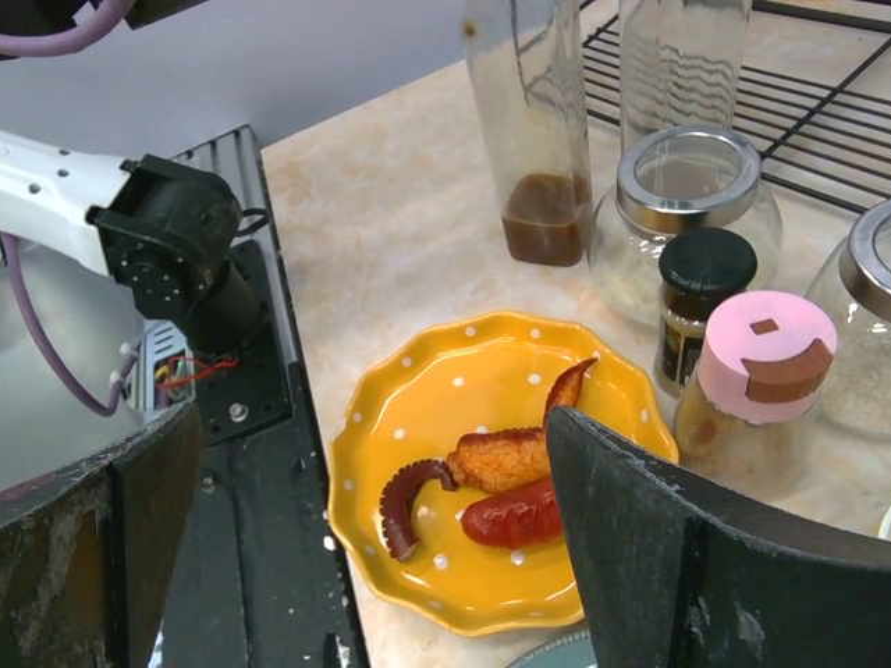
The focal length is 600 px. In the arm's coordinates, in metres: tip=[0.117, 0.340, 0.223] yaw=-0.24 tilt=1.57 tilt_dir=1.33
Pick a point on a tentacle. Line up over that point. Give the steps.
Tentacle: at (403, 503)
Going straight down, the gripper lands at: (489, 624)
Offset right in the image: about -0.042 m
Offset up in the image: about 0.067 m
Image right, in the arm's axes = (cos(yaw), sin(yaw)) = (cos(-0.24), sin(-0.24)) = (0.971, -0.238)
Image up, in the arm's axes = (-sin(yaw), cos(yaw)) = (0.238, 0.971)
Move = offset right * image right + offset up * image up = -0.042 * (0.971, -0.238) + 0.067 * (0.238, 0.971) = (-0.025, 0.075) m
Target = tip + move = (0.117, 0.340) + (-0.025, 0.075) = (0.092, 0.415) m
Length of the move = sqrt((-0.025)^2 + 0.075^2) = 0.079 m
Already lined up (within 0.02 m)? 0.079 >= 0.02, so no
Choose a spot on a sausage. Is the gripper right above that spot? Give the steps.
Sausage: at (511, 515)
Going straight down, the gripper lands at: (489, 624)
Offset right in the image: about 0.018 m
Offset up in the image: about 0.046 m
Image right, in the arm's axes = (cos(yaw), sin(yaw)) = (cos(-0.24), sin(-0.24)) = (0.971, -0.238)
Image up, in the arm's axes = (-sin(yaw), cos(yaw)) = (0.238, 0.971)
Move = offset right * image right + offset up * image up = 0.018 * (0.971, -0.238) + 0.046 * (0.238, 0.971) = (0.028, 0.040) m
Target = tip + move = (0.117, 0.340) + (0.028, 0.040) = (0.145, 0.380) m
Length of the move = sqrt(0.028^2 + 0.040^2) = 0.049 m
Lined up (within 0.02 m)? 0.049 >= 0.02, so no
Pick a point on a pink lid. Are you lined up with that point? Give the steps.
Pink lid: at (766, 362)
Going straight down, the gripper lands at: (489, 624)
Offset right in the image: about 0.131 m
Offset up in the image: about 0.063 m
Image right, in the arm's axes = (cos(yaw), sin(yaw)) = (cos(-0.24), sin(-0.24)) = (0.971, -0.238)
Image up, in the arm's axes = (-sin(yaw), cos(yaw)) = (0.238, 0.971)
Move = offset right * image right + offset up * image up = 0.131 * (0.971, -0.238) + 0.063 * (0.238, 0.971) = (0.142, 0.030) m
Target = tip + move = (0.117, 0.340) + (0.142, 0.030) = (0.259, 0.370) m
Length of the move = sqrt(0.142^2 + 0.030^2) = 0.145 m
Lined up (within 0.02 m)? 0.145 >= 0.02, so no
